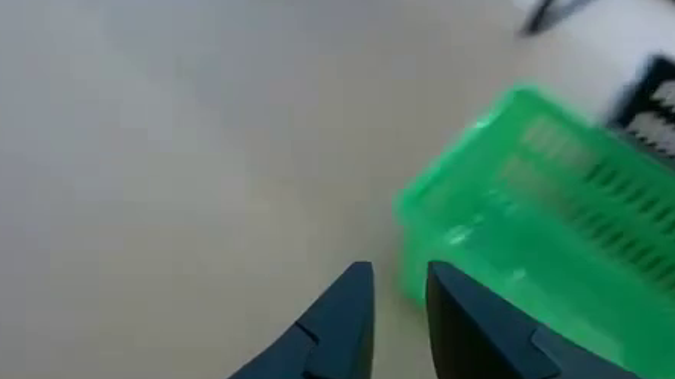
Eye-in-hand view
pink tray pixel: Not in this picture
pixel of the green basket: (611, 262)
